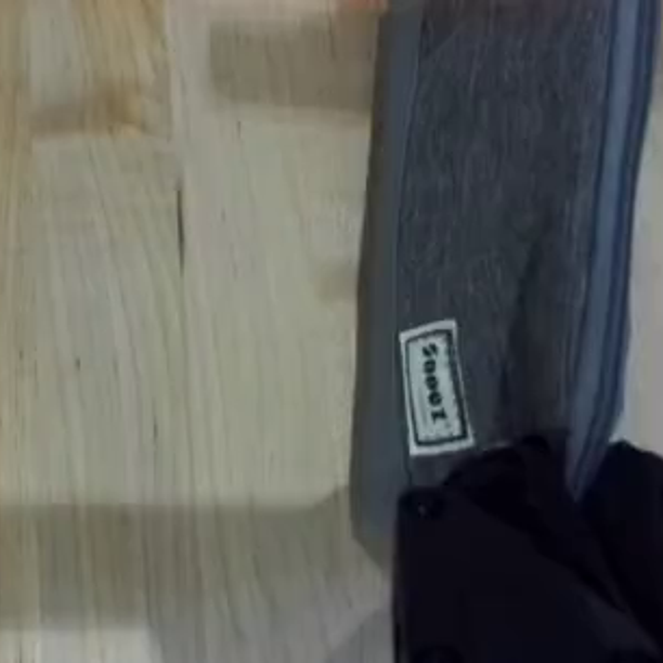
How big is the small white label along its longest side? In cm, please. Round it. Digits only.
4
